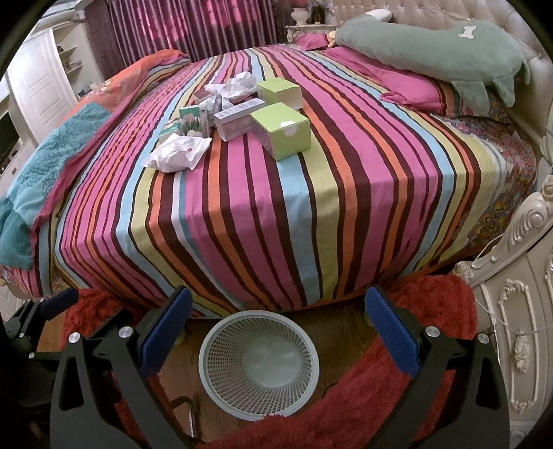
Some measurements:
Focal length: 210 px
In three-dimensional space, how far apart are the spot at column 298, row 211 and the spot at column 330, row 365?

about 51.8 centimeters

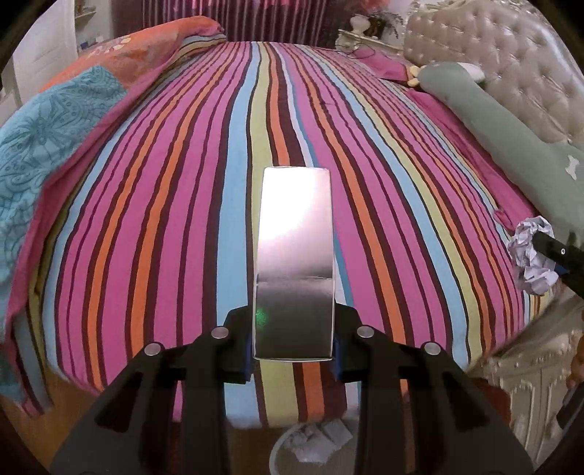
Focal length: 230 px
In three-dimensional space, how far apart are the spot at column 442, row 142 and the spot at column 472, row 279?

about 43.2 centimeters

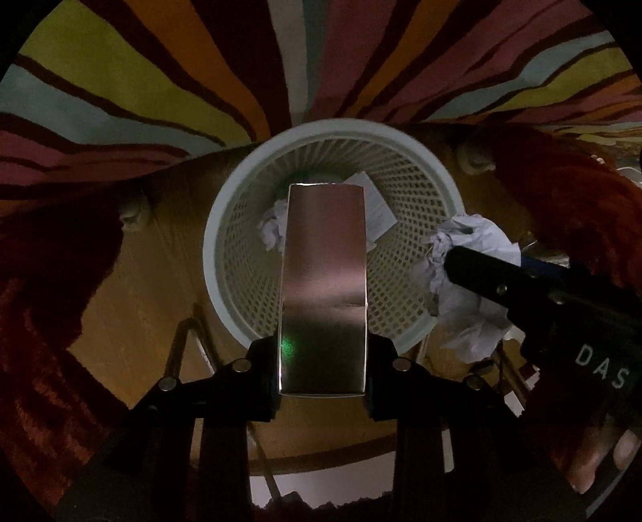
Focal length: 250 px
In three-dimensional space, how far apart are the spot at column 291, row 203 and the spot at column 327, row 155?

about 18.4 centimeters

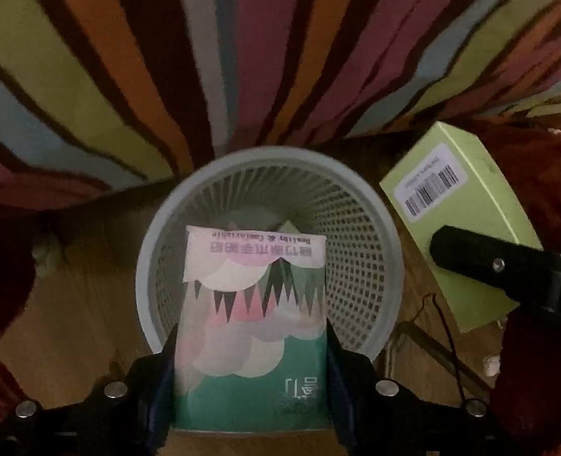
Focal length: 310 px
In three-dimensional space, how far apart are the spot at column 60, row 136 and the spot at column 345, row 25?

about 16.4 centimeters

